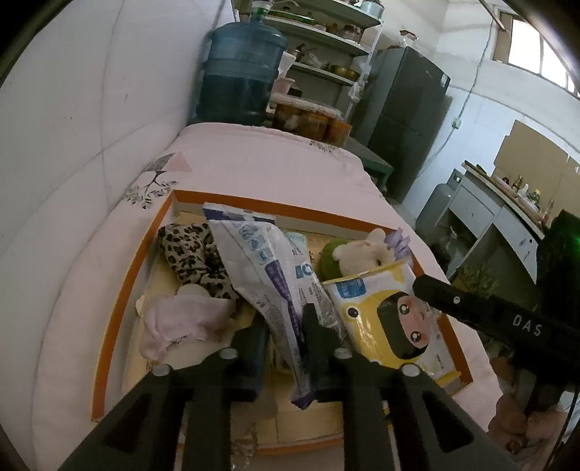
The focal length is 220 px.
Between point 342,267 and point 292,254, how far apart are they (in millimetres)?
81

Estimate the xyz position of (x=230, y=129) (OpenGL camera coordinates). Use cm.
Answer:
(-15.3, 33.6, -52.3)

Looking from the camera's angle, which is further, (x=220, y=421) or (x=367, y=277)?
(x=367, y=277)

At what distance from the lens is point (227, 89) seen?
22.52 inches

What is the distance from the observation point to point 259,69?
542 mm

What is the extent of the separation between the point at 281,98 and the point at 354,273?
2.403 ft

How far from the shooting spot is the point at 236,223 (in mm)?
108

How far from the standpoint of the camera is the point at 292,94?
143.7cm

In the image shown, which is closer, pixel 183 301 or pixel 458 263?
pixel 183 301

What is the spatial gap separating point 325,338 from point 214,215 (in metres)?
0.080

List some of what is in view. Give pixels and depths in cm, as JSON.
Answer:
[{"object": "tray", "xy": [112, 327], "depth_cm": 10.1}]

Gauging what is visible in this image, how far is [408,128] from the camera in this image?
4.922ft

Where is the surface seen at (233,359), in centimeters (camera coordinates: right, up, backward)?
(-1.9, -3.9, -7.3)

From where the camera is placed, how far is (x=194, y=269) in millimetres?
156

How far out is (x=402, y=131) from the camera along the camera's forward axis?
151.9 cm

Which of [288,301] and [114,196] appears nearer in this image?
[288,301]

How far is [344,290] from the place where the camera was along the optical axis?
0.532 feet

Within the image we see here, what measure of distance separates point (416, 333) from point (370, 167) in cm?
82.5
